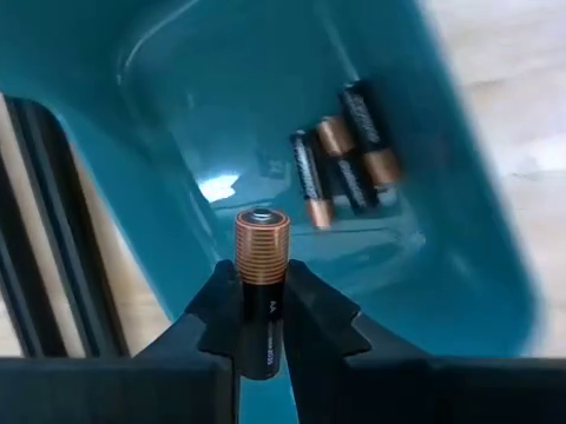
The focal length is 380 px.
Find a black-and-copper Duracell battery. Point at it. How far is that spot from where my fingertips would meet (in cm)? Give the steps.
Where the fingertips would meet: at (265, 282), depth ~ 11.0 cm
Black-and-copper Duracell battery: at (263, 224), depth ~ 9.6 cm
Forward = object depth - fingertip depth = 9.6 - 11.0 = -1.4 cm
Right of the fingertips ~ -0.2 cm
Down from the fingertips ~ -1.7 cm
Total distance = sqrt(forward**2 + right**2 + down**2) = sqrt((-1.4)**2 + (-0.2)**2 + (-1.7)**2) = 2.2 cm
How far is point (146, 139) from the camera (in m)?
0.212
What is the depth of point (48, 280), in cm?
26.5
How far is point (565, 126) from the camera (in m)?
0.164
